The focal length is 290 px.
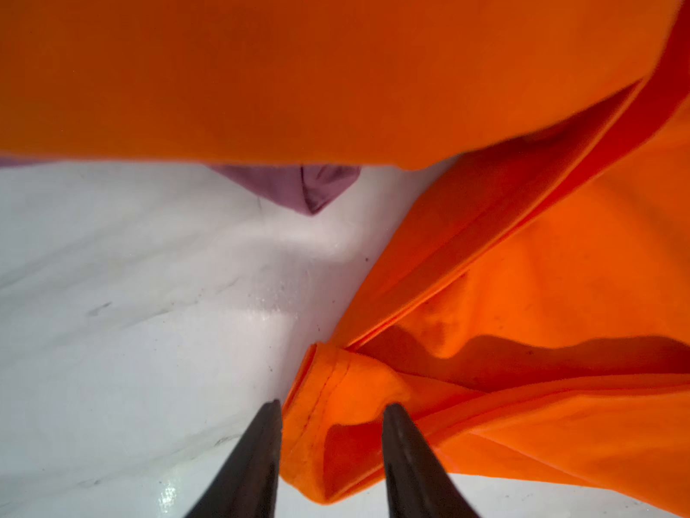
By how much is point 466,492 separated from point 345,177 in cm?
23.2

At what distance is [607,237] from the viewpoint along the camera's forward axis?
135 millimetres

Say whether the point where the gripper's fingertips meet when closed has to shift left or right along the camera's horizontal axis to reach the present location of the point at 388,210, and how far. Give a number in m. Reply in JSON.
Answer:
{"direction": "right", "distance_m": 0.023}

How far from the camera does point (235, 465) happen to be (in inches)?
2.68

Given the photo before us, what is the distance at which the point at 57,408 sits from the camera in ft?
0.572

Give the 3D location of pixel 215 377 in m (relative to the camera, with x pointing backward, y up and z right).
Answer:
(-0.169, -0.065, -0.077)

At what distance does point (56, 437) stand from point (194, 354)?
4.67 inches

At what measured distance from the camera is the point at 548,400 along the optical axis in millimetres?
143

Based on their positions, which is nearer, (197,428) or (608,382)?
(608,382)

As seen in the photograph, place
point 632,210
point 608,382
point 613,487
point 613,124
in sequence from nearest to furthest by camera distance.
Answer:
point 613,124 < point 632,210 < point 608,382 < point 613,487

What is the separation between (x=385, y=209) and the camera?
0.136 metres

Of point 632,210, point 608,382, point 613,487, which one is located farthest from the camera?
point 613,487

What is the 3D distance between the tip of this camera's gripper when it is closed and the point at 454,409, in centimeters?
7.2

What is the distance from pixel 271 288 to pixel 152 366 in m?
0.086

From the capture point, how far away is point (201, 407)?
0.584ft

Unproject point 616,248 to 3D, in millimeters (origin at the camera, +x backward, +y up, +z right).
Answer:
(-137, 5, 125)

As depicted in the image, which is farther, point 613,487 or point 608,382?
point 613,487

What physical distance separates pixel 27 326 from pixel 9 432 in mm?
88

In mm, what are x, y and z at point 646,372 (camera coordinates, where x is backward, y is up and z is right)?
(-162, -57, 162)

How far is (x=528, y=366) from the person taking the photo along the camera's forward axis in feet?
0.523

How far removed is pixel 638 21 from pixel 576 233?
3.44 inches

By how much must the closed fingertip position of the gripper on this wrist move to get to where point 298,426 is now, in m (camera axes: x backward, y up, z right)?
(-0.024, -0.015, -0.016)

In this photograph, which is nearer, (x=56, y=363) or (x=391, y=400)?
(x=391, y=400)

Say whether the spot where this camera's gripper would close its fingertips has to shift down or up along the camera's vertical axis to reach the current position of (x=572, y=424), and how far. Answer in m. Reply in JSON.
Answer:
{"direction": "down", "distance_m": 0.036}

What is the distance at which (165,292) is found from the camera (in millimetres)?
147

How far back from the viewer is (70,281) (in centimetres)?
14.3

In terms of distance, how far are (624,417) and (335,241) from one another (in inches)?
7.05
